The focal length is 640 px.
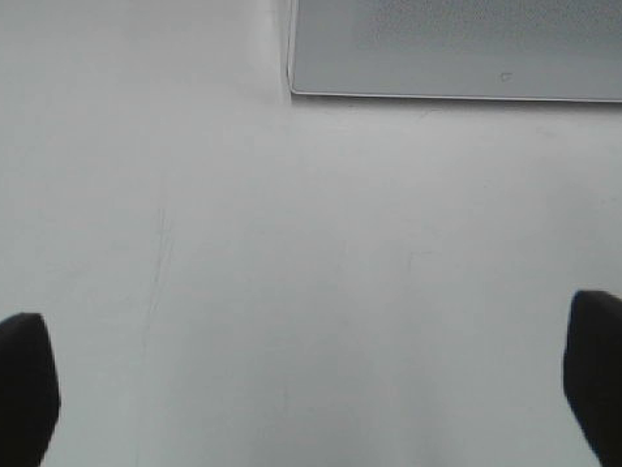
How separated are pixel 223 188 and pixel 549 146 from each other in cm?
26.6

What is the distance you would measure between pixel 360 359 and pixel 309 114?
0.711ft

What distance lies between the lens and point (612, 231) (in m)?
0.47

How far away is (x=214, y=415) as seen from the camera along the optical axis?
368 mm

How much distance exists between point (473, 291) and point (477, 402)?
76mm

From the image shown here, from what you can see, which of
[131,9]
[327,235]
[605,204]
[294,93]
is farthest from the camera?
[131,9]

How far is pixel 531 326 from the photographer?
418mm

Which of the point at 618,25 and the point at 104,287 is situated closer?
the point at 104,287

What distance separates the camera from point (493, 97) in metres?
0.54

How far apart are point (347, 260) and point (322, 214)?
0.136 ft

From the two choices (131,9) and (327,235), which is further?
(131,9)

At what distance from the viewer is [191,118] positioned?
509 mm

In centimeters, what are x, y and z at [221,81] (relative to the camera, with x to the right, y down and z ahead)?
(-7.6, -12.8, 53.7)

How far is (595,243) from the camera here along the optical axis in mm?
464

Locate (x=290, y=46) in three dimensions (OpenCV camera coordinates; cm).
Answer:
(-1.6, -14.5, 49.0)

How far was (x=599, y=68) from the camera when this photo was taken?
0.52 meters

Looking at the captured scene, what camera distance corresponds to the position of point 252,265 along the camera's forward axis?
1.409 feet

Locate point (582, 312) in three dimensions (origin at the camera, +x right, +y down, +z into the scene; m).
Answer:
(0.048, 0.014, 0.116)

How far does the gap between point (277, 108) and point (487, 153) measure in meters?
0.17

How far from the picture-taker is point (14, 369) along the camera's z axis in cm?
10.7

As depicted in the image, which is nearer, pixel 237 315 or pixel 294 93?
pixel 237 315

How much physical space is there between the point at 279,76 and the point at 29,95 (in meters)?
0.20

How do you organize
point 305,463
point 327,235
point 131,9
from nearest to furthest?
point 305,463 < point 327,235 < point 131,9
